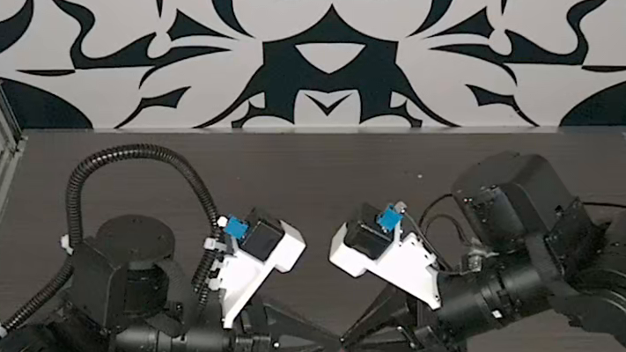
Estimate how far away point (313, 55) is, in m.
1.153
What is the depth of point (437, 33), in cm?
111.2
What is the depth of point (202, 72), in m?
1.172
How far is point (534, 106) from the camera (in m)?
1.246
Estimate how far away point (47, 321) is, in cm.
50.7
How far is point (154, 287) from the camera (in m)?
0.487
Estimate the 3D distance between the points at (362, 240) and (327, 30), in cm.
69.6
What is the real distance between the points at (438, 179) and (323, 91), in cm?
26.1
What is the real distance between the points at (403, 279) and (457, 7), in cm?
70.9
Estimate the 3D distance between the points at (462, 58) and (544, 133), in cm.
23.1
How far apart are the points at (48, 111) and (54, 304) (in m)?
0.820
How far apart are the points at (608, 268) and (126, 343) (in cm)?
34.7
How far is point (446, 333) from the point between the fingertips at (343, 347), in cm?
10.1
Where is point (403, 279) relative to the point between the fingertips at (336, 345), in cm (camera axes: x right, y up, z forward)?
4.8, 6.5, -6.7
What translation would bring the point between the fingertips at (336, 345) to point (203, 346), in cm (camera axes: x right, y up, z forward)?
-10.8, 1.1, -5.4
